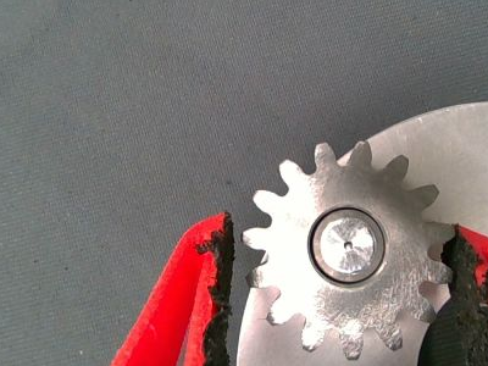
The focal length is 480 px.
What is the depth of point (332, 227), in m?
0.087
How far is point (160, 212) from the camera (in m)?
0.126
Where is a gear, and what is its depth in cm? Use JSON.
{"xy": [349, 239], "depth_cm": 8.6}
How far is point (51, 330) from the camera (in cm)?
12.2
